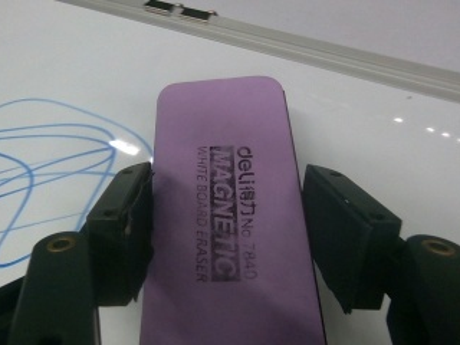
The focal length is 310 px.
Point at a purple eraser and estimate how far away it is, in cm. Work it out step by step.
Pixel: (232, 291)
Edge pixels: (154, 211), (302, 211)
Apparent size = 302 - 154 = 148 px
Actual size ~ 4.0 cm
Distance = focal length * actual size / apparent size = 310 * 4.0 / 148 = 8.4 cm
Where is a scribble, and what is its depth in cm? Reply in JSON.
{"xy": [53, 141], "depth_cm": 15.8}
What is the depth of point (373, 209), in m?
0.07
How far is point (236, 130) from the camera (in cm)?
9.6
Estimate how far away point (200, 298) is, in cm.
7.6
